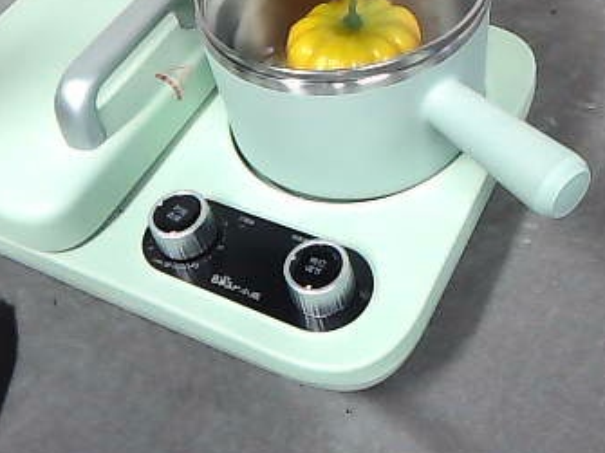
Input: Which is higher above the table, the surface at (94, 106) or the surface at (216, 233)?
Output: It's the surface at (94, 106).
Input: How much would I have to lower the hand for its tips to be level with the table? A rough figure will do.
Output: The tips are 292 millimetres up.
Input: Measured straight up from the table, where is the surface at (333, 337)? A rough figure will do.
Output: Its height is 54 millimetres.
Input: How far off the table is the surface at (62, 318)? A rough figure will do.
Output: Its height is 0 millimetres.
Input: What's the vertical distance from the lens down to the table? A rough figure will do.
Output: It's 401 millimetres up.
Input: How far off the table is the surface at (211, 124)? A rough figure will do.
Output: Its height is 55 millimetres.
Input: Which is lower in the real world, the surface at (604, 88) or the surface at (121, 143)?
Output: It's the surface at (604, 88).
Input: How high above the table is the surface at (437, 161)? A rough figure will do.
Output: It's 64 millimetres up.
